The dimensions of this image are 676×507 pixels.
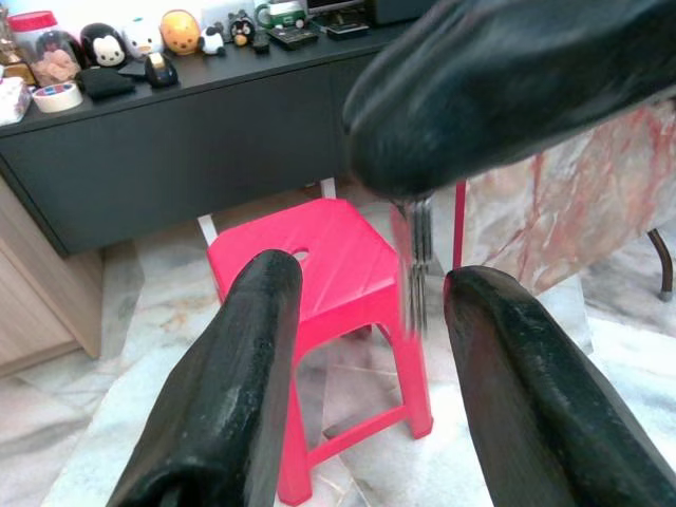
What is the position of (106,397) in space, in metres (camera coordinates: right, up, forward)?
(-0.564, -0.349, 1.022)

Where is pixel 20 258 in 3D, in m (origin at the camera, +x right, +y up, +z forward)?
(-0.680, -0.013, 0.902)

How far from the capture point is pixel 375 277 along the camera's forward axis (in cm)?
62.7

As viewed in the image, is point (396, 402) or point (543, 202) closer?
point (543, 202)

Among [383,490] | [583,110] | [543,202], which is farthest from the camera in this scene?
[383,490]

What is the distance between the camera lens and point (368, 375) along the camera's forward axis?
1.010 meters

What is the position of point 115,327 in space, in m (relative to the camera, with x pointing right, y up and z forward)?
(-0.631, -0.212, 1.194)

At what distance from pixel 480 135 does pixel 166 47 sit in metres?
1.378

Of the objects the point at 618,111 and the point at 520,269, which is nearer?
the point at 618,111

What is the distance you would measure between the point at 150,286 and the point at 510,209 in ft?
3.548

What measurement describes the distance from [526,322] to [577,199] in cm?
78.9

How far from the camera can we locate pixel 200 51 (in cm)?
120.6

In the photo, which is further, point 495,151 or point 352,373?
point 352,373

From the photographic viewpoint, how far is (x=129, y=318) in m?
1.218

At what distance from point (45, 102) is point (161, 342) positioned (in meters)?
0.626

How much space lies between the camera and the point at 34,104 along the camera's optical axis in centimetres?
96.3

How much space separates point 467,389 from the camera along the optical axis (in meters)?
0.089

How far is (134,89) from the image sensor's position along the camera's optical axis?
3.267ft

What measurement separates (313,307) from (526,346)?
0.531 meters

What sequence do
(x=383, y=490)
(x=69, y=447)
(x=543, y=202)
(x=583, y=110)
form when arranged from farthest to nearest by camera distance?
(x=69, y=447), (x=383, y=490), (x=543, y=202), (x=583, y=110)

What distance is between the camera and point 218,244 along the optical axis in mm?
726

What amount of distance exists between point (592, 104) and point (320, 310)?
1.745 ft

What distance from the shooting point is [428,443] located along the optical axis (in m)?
0.881
